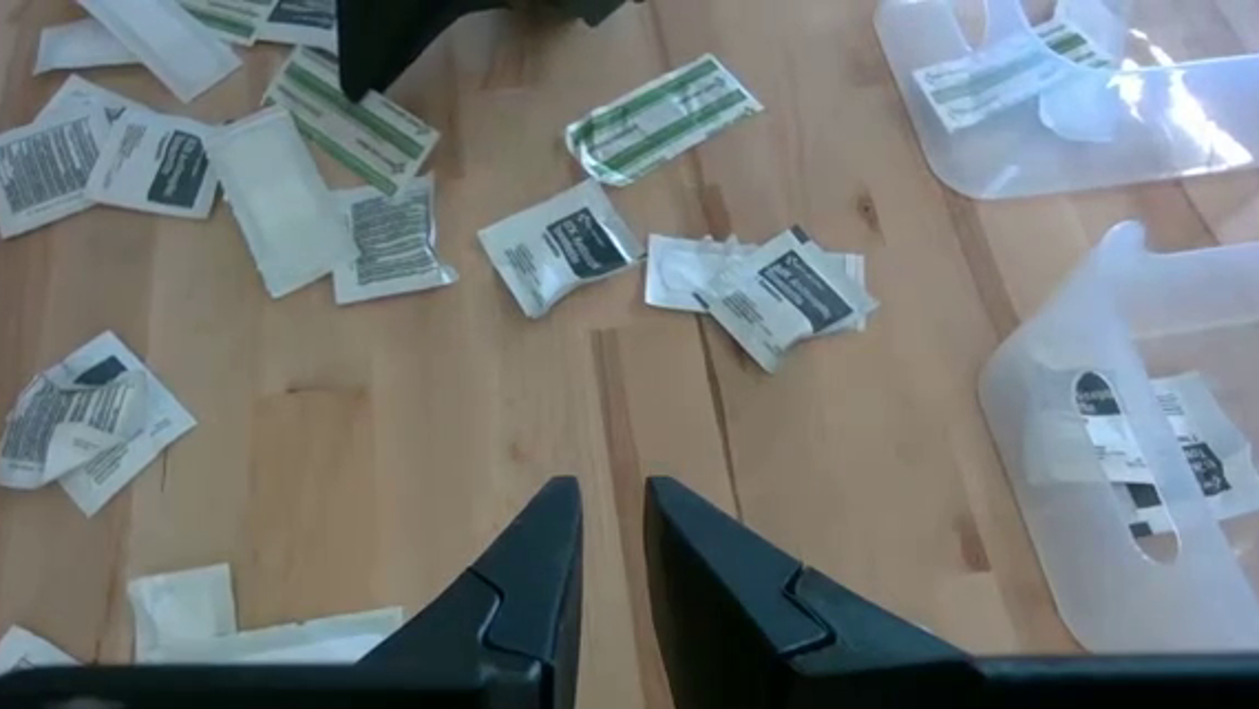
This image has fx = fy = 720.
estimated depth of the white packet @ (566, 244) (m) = 0.302
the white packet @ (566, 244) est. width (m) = 0.056
